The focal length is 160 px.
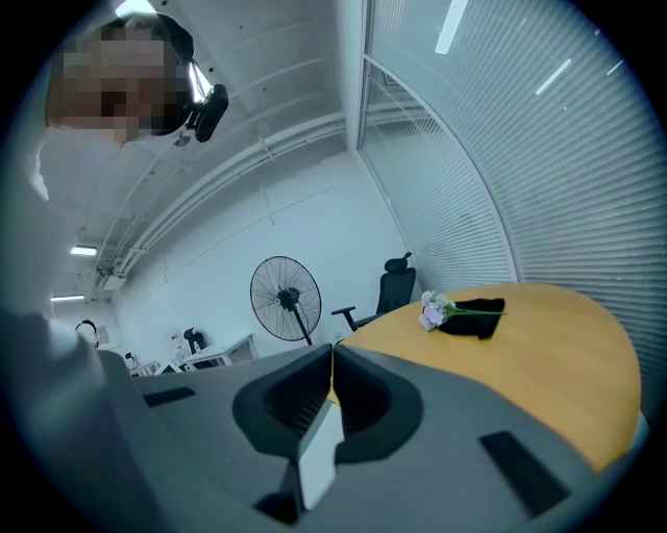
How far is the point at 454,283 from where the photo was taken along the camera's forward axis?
0.98 meters

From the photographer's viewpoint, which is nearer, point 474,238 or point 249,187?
point 474,238

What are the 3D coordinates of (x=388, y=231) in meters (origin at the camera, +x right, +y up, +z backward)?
(0.607, 0.395, -1.726)

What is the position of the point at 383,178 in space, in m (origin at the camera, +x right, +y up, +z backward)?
(0.506, 0.934, -1.502)

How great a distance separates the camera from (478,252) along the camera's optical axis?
67.9cm

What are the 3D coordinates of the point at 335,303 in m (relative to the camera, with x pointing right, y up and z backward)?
(-0.007, -0.451, -1.826)

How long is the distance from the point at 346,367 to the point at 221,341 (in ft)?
8.87

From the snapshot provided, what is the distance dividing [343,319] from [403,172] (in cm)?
164.0

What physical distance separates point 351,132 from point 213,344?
3.51m

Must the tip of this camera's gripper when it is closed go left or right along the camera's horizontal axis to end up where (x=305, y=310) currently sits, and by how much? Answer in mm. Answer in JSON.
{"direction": "left", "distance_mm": 266}

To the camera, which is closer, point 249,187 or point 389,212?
point 389,212

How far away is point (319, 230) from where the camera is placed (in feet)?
6.16

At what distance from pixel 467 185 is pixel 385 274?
1.11 m

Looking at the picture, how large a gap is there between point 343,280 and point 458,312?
140.1cm

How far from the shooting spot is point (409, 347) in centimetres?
48.2

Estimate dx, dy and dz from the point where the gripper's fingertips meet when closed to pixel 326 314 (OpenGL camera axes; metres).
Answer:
(-0.100, -0.542, -1.724)

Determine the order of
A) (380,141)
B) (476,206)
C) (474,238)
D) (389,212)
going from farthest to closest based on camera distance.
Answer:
(389,212) → (380,141) → (474,238) → (476,206)

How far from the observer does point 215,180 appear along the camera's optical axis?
154.8 centimetres

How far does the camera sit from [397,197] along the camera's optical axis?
1.39m

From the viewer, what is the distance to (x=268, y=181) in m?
1.96

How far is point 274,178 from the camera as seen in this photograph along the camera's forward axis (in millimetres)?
1962

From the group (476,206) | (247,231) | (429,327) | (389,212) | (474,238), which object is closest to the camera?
(429,327)

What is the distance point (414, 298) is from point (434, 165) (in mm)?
1303

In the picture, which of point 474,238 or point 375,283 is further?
point 375,283

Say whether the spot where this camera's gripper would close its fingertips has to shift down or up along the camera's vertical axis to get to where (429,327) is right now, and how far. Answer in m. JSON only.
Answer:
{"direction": "down", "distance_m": 0.176}

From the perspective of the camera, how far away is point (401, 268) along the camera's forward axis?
1.34 metres

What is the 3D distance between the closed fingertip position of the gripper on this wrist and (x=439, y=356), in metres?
0.46
